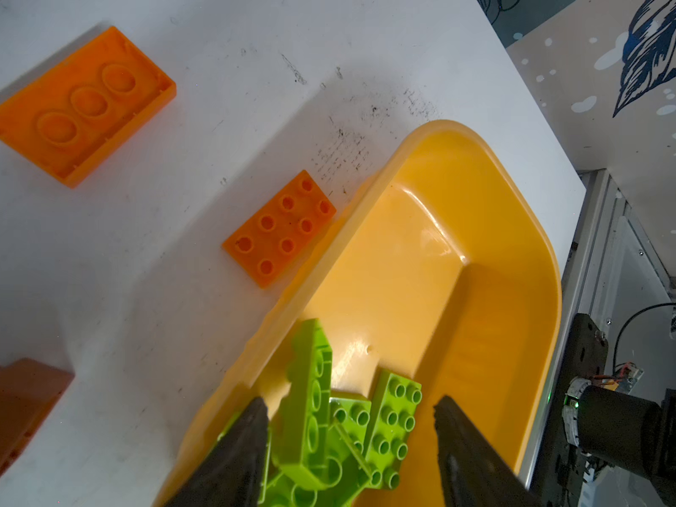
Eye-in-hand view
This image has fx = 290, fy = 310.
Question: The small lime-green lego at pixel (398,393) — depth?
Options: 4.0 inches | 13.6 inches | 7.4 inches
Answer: 7.4 inches

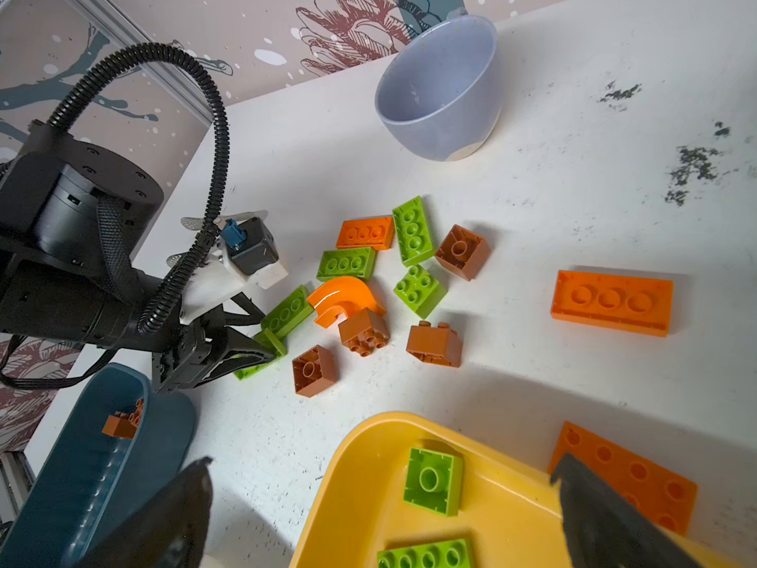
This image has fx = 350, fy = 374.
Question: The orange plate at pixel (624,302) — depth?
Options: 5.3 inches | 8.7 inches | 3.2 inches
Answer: 8.7 inches

